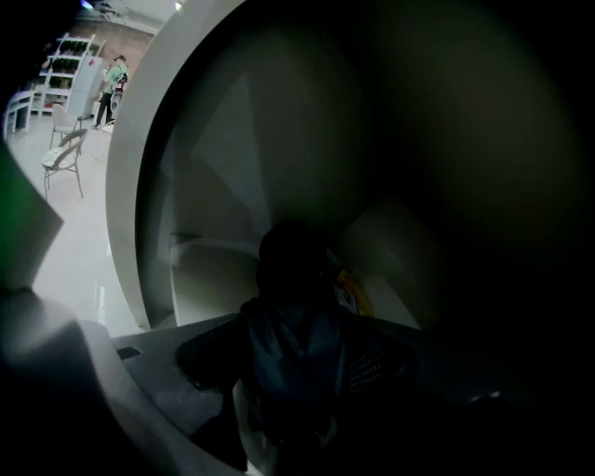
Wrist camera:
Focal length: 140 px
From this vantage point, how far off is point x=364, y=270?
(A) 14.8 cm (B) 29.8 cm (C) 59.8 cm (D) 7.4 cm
(B) 29.8 cm
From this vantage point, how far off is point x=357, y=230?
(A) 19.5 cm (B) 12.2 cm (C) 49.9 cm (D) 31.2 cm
(D) 31.2 cm
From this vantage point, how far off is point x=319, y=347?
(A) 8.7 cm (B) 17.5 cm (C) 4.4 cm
(A) 8.7 cm
